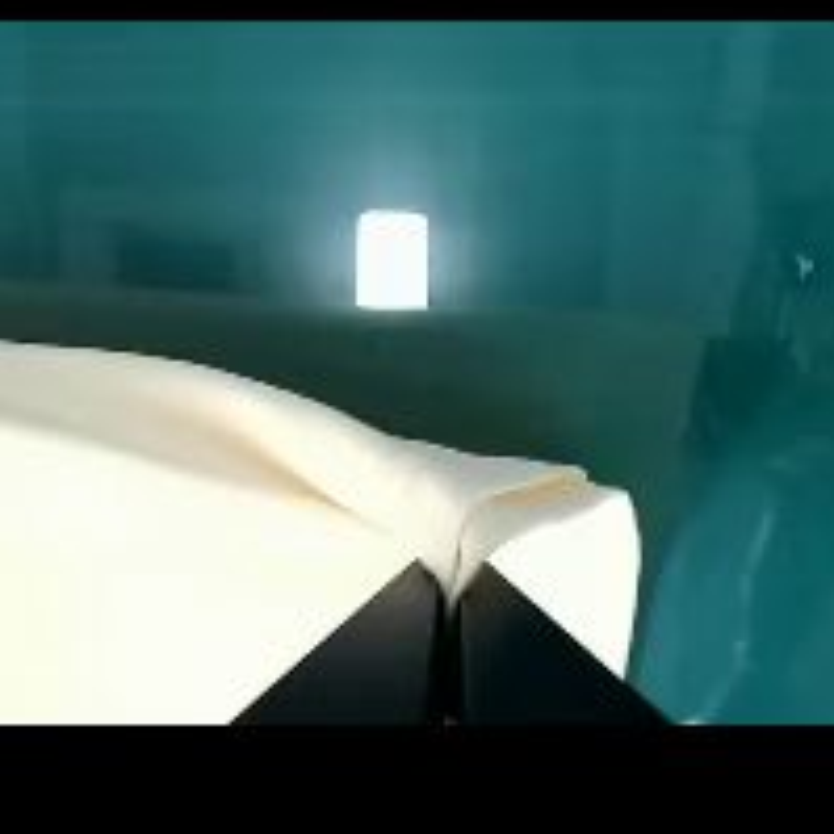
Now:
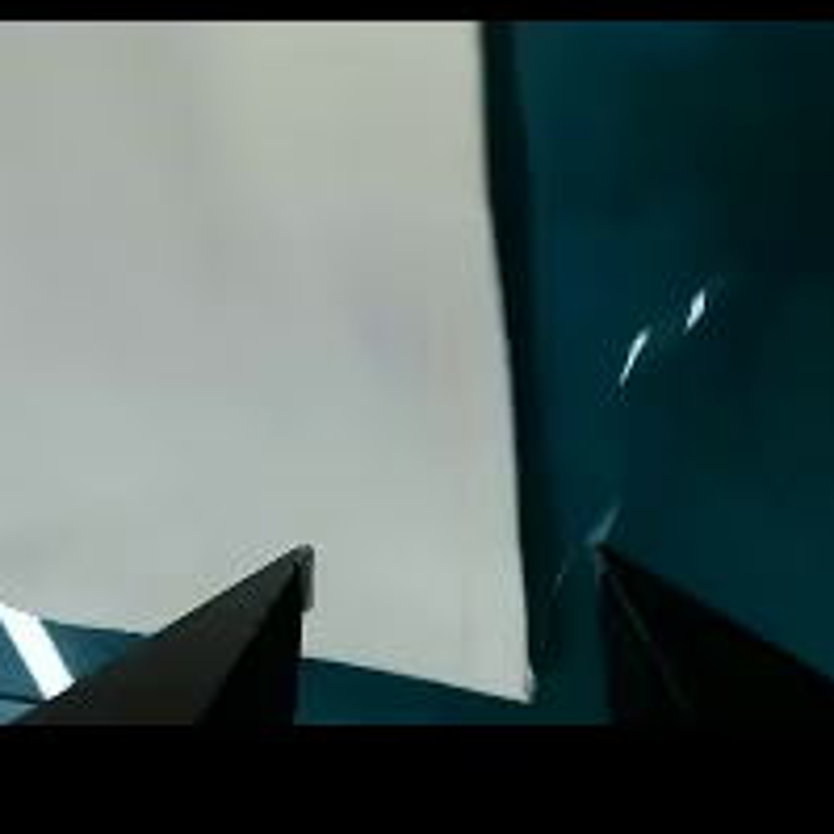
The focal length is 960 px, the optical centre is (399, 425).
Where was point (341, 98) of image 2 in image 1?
out of view
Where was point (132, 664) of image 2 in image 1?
on the gripper
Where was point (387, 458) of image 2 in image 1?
out of view
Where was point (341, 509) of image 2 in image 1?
out of view
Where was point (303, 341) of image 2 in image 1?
out of view
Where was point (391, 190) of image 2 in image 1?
out of view
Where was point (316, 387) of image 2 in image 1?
out of view
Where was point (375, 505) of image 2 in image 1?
out of view
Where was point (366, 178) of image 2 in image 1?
out of view
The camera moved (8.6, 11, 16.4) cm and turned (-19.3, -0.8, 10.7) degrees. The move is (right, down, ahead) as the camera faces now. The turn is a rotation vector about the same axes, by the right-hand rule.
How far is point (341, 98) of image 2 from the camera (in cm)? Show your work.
Same point in image 1: out of view, so can't triangulate
Depth by eye: about 21.2 cm
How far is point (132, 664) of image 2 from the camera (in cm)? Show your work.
Same point in image 1: it moves with the camera, so can't triangulate
Depth by eye: about 12.0 cm
